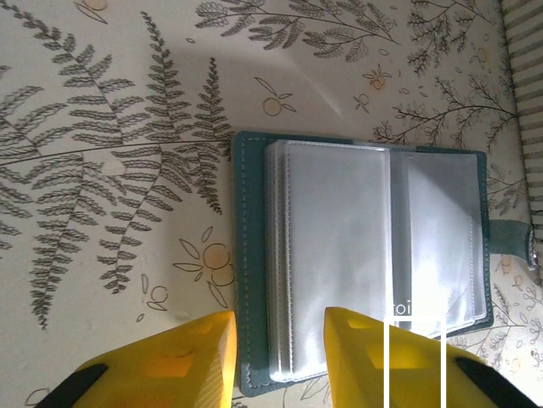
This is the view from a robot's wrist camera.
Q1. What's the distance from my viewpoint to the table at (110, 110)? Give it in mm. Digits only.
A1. 114

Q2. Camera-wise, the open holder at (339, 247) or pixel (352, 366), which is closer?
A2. pixel (352, 366)

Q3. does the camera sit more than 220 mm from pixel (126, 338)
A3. No

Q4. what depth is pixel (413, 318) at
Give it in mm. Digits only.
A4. 162

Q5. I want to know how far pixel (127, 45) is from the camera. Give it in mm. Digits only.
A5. 117

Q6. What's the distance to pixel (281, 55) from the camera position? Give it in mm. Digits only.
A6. 145

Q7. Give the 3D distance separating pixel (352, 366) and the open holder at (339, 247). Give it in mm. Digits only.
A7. 78

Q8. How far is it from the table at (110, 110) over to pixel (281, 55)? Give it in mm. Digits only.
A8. 75

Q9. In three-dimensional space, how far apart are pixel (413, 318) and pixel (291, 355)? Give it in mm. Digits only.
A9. 71

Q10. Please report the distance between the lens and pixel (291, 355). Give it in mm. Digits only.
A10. 127

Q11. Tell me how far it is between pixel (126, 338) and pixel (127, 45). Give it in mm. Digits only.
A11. 103

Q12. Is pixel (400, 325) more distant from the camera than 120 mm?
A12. Yes

